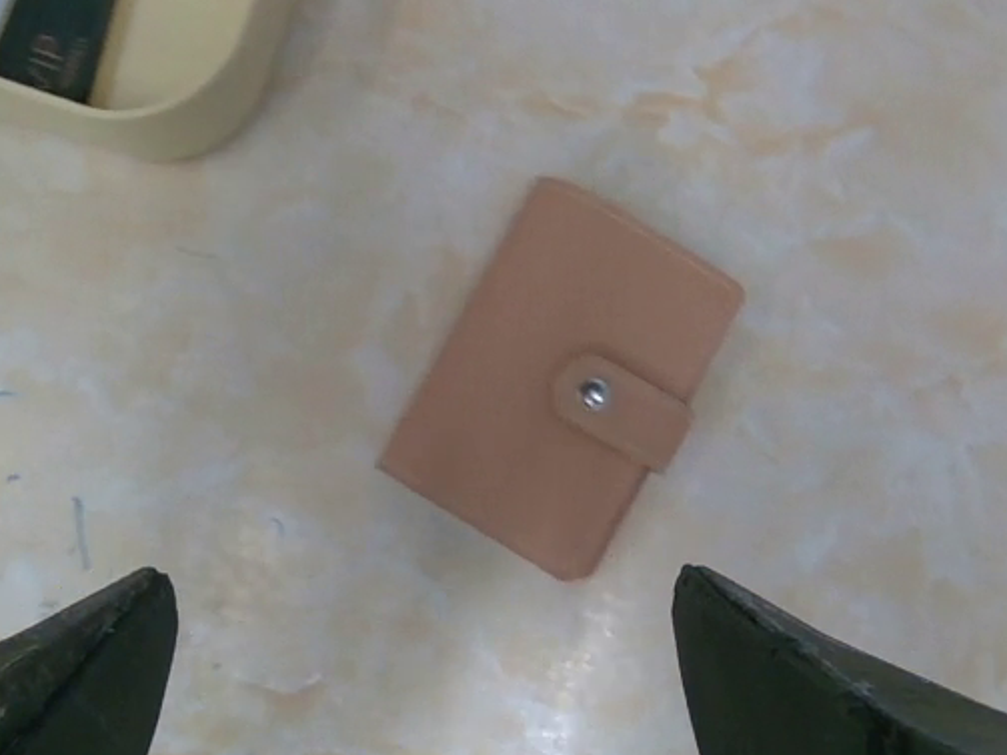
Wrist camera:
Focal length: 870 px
<question>How broad is the card holder seen at [543, 421]? In cm, please. A rough figure will do. Answer in JSON.</question>
<answer>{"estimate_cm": 8}</answer>
<question>How far is the card holder seen at [543, 421] from me, looking through this camera? In cm, please. A rough figure will do. Answer in JSON.</question>
<answer>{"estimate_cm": 26}</answer>
